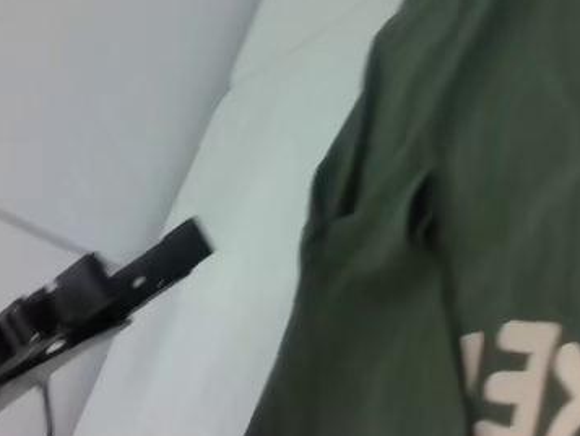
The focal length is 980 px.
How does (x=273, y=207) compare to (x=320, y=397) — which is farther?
(x=273, y=207)

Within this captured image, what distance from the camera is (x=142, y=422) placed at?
77.0 cm

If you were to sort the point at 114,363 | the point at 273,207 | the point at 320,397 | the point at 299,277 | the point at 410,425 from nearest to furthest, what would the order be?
the point at 410,425
the point at 320,397
the point at 299,277
the point at 273,207
the point at 114,363

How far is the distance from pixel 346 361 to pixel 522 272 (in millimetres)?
119

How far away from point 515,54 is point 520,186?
8.8cm

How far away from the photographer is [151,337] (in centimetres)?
84.9

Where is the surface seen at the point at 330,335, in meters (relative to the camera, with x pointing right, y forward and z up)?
(0.021, 0.513, -0.061)

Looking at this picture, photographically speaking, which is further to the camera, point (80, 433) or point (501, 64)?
point (80, 433)

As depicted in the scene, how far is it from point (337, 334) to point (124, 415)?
0.360m

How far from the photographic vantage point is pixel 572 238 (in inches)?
15.04

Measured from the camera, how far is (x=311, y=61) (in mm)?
797

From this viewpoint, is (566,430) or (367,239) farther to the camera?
(367,239)

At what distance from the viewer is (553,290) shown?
1.244 feet

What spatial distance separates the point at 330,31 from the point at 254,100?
0.135m

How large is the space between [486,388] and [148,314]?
53.8cm

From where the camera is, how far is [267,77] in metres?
0.893

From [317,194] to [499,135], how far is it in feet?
0.522

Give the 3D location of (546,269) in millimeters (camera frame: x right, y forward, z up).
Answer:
(103, 389, -21)

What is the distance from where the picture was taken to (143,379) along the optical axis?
81.3cm

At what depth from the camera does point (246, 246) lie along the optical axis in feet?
2.418

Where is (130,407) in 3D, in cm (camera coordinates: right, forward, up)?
(-12.7, 81.3, -15.2)

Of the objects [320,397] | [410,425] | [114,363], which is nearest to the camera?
[410,425]

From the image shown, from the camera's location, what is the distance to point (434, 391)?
0.415 metres
